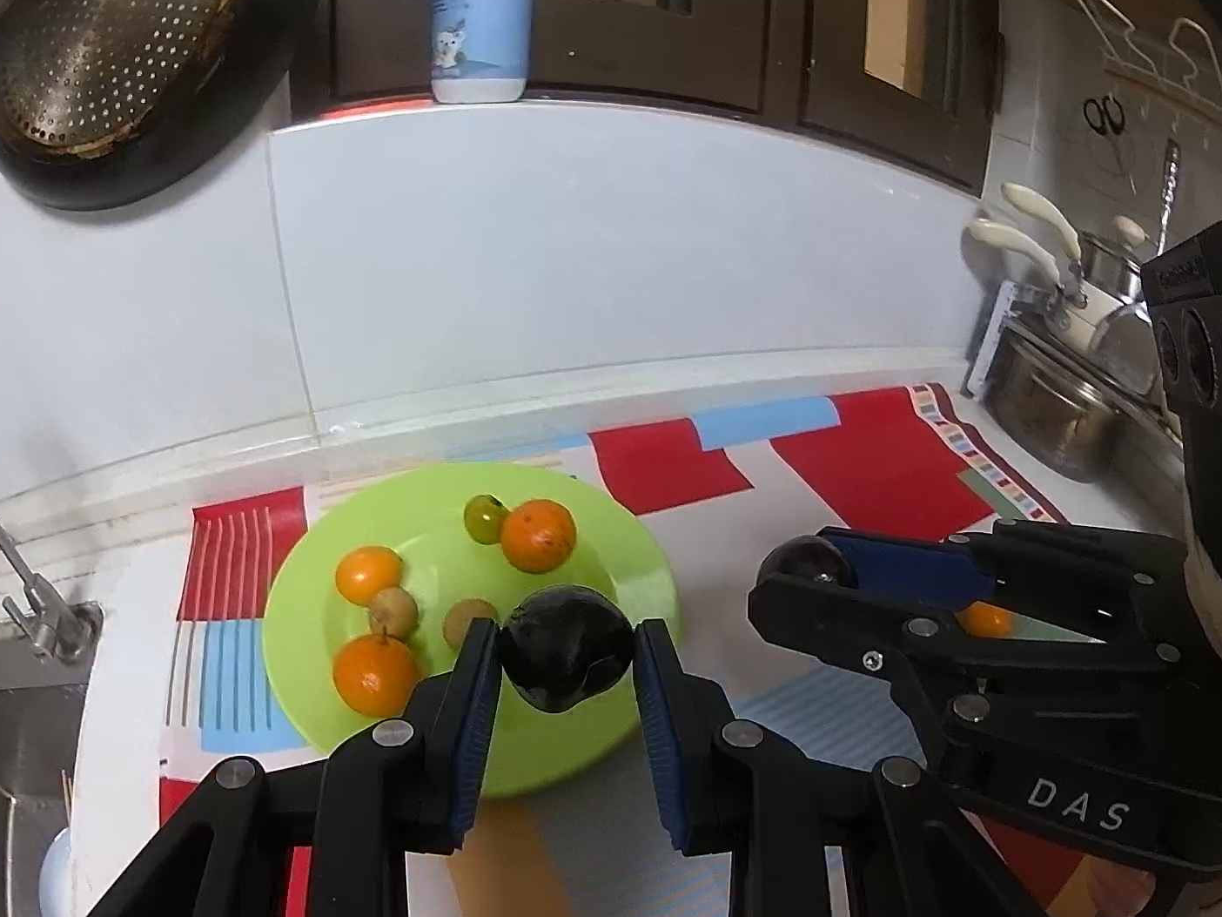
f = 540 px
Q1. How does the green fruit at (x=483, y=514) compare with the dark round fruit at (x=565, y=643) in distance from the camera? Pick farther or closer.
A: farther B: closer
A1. A

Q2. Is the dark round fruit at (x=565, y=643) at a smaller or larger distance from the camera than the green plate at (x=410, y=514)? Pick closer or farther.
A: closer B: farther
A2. A

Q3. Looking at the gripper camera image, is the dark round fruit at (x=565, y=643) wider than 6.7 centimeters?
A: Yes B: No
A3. B

